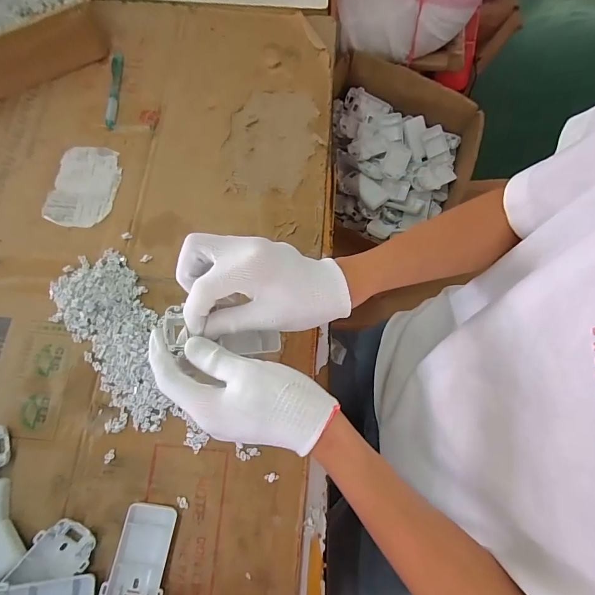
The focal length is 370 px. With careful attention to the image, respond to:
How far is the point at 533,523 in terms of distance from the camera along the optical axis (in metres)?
0.259

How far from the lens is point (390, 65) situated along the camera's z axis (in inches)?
28.38

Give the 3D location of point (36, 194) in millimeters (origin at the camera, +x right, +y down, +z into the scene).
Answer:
(-325, -126, 463)

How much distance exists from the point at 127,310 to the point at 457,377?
1.189ft

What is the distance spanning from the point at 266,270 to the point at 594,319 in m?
0.221

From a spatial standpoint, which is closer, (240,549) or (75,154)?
(240,549)

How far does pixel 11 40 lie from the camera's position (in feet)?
1.545

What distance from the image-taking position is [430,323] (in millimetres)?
481

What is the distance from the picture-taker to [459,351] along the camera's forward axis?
37.2 cm

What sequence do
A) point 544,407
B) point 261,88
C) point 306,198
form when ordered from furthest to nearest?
point 261,88 > point 306,198 > point 544,407

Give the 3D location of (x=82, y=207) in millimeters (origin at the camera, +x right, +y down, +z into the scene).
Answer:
(-266, -110, 459)

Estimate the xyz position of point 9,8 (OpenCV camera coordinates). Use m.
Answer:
(-0.410, -0.409, 0.545)

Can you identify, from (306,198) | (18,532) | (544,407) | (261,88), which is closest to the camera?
(544,407)

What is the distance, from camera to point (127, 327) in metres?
0.402

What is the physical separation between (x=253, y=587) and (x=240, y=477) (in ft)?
0.317

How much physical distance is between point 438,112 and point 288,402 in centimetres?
71.2

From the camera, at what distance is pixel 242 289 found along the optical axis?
276 millimetres

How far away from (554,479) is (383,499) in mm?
117

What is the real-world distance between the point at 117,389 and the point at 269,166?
1.073ft

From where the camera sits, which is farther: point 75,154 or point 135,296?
point 75,154

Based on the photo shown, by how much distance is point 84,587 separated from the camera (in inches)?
12.47

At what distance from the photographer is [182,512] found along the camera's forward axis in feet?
1.145

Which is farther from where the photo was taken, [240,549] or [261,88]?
[261,88]
